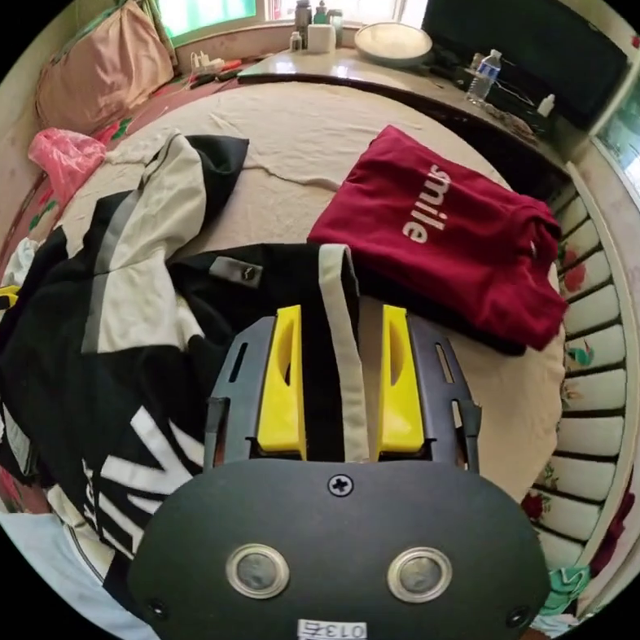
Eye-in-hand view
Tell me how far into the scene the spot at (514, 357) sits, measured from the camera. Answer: 26.2 centimetres
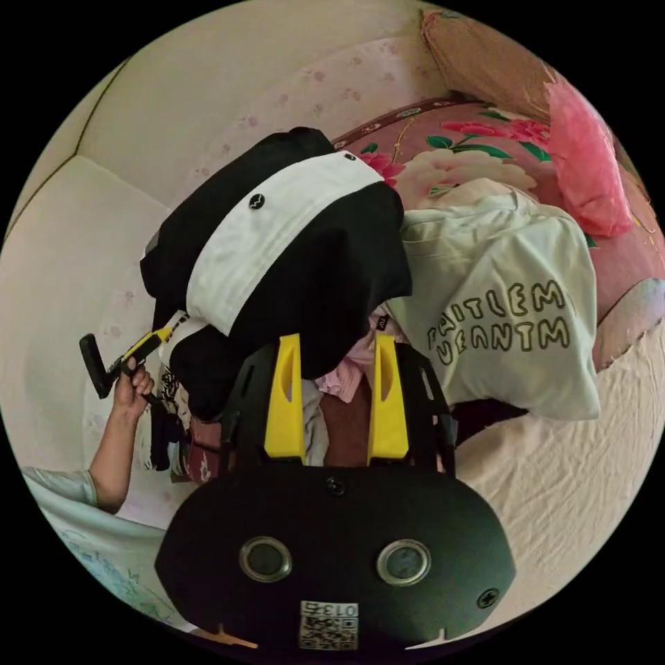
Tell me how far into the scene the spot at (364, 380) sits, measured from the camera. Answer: 30.0 centimetres
